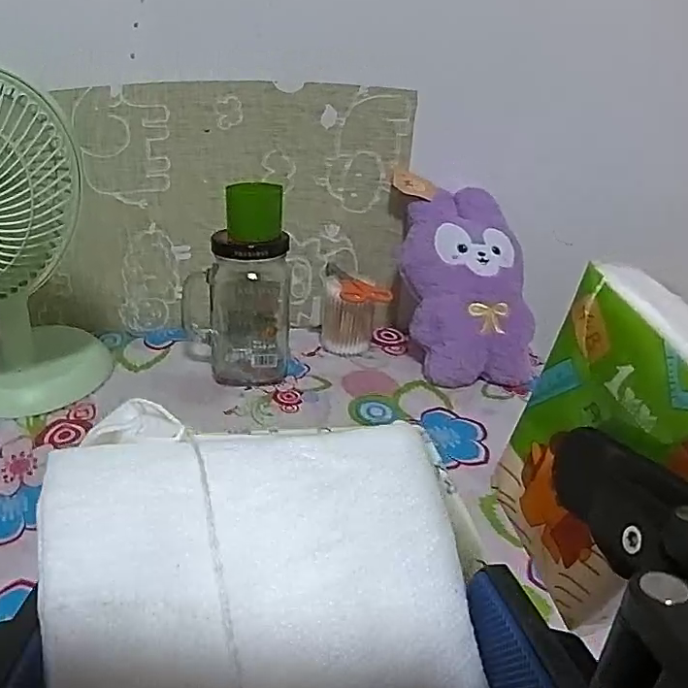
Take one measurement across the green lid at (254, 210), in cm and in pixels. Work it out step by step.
Physical size: about 5.5 cm
Edge pixels: (254, 181), (254, 242)
Size in the image = 242 - 181 = 61 px
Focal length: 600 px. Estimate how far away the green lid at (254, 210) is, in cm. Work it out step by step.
Depth = focal length * physical size / size in the image = 600 * 5.5 / 61 = 54.1 cm
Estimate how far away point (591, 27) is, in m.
0.530
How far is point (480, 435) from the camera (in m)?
0.512
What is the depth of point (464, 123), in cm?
59.6
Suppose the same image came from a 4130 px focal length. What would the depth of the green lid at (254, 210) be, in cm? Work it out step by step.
Depth = focal length * physical size / size in the image = 4130 * 5.5 / 61 = 372.4 cm
